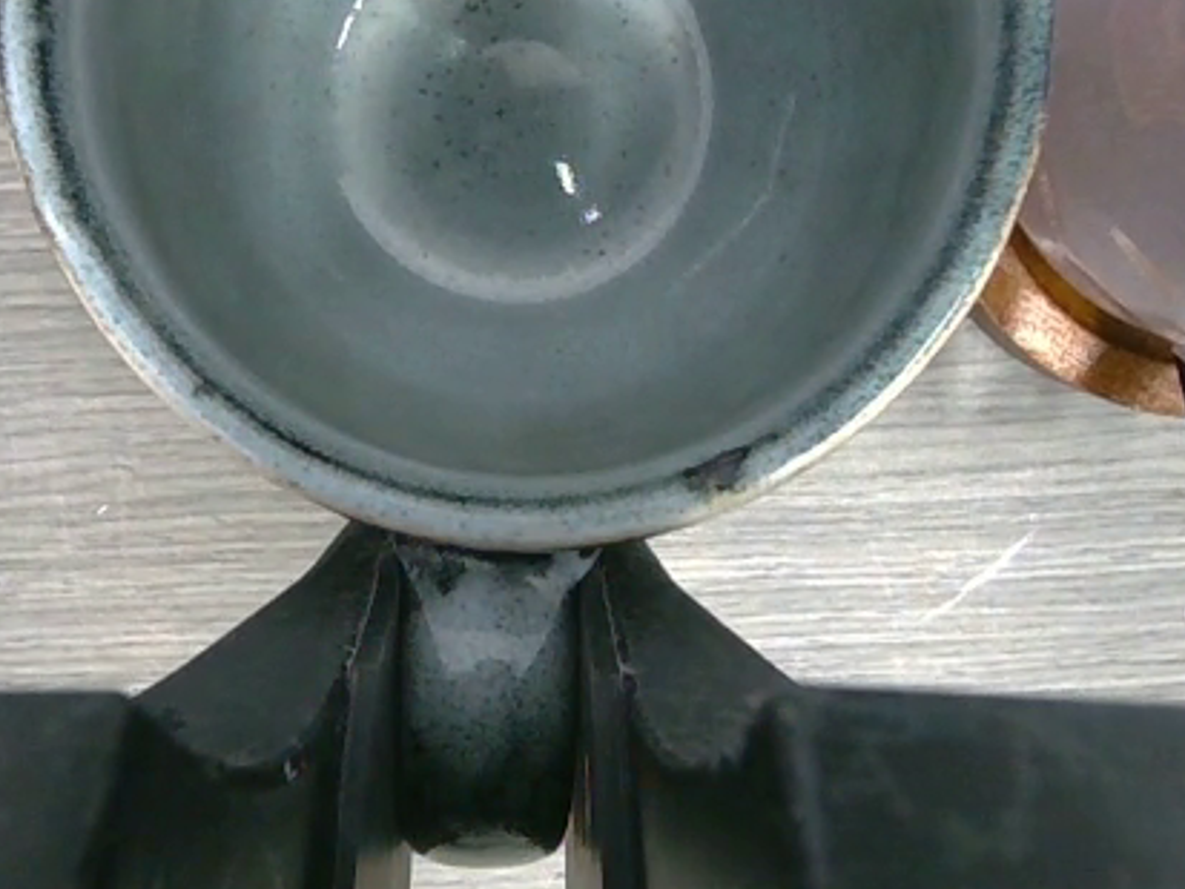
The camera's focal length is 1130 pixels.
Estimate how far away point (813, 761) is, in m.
0.03
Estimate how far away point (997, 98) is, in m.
0.10
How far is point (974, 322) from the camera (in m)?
0.19
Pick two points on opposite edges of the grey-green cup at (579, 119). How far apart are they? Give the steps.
Physical size: about 8.6 cm
Endpoints: (12, 119), (1037, 119)
Apparent size = 1037 - 12 = 1025 px
